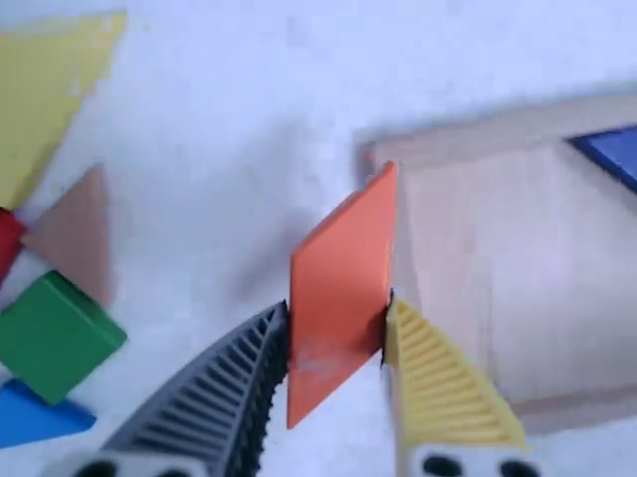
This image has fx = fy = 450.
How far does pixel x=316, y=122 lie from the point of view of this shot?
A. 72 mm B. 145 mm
B. 145 mm
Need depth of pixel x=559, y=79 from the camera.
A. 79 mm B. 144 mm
B. 144 mm
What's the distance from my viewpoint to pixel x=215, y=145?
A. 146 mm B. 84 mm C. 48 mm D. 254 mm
A. 146 mm
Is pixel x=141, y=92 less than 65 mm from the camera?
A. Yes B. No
B. No
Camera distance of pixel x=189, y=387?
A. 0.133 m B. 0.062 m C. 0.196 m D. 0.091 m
D. 0.091 m
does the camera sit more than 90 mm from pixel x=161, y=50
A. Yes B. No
A. Yes
